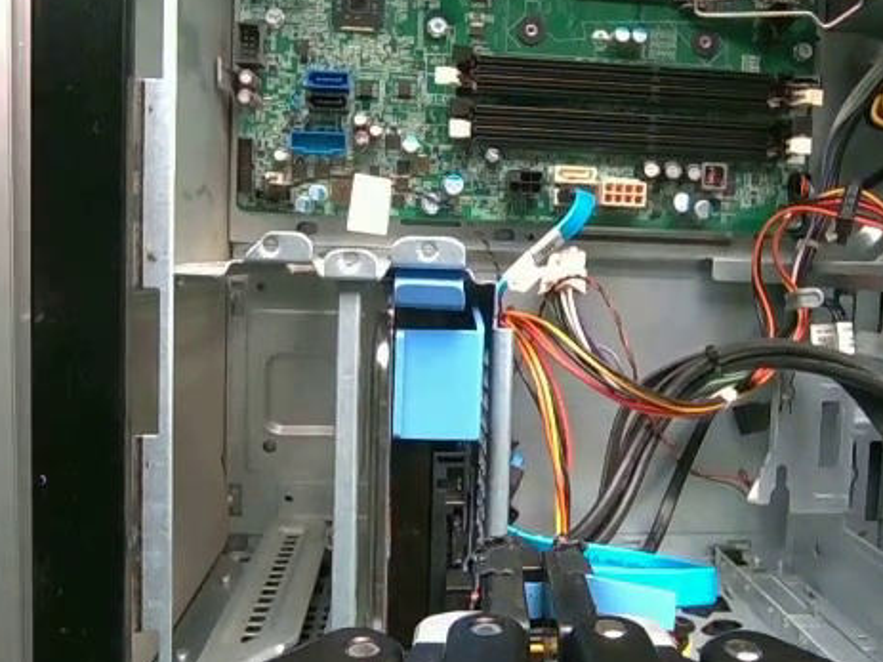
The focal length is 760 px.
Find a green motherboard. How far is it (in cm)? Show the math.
Pixel: (466, 29)
Edges: (237, 23), (815, 36)
Apparent span = sqrt((815 - 237)^2 + (36 - 23)^2) = 578 px
True span: about 24.2 cm
Depth = focal length * true span / apparent span = 760 * 24.2 / 578 = 31.8 cm
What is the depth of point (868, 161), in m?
0.339
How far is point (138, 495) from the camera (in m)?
0.164
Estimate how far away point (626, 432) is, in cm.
29.4
